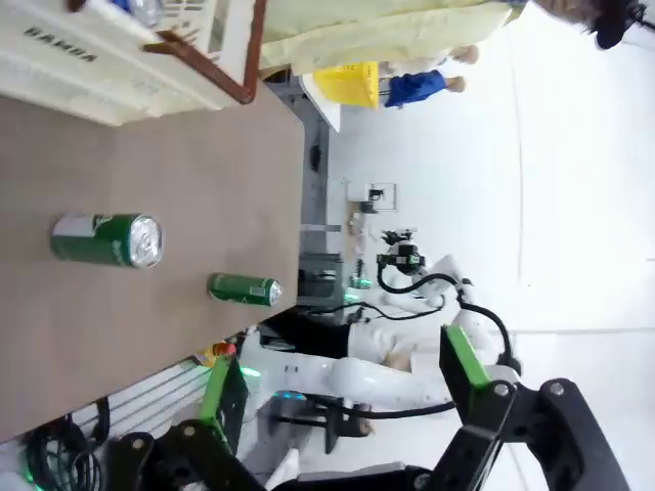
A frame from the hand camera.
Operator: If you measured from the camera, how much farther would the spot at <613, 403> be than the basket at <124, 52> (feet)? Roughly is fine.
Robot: 12 feet
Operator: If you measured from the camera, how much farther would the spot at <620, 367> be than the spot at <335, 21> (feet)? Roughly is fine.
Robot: 10 feet
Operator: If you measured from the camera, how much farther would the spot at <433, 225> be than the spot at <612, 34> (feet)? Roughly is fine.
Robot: 13 feet
